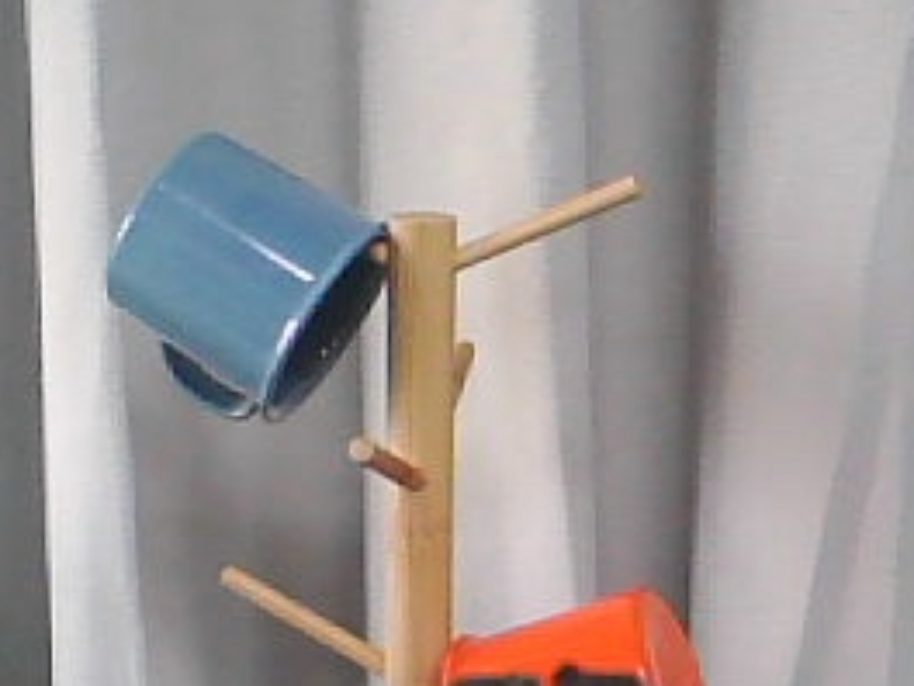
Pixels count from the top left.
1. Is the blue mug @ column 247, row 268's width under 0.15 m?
Yes.
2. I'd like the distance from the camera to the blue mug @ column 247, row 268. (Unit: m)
0.538
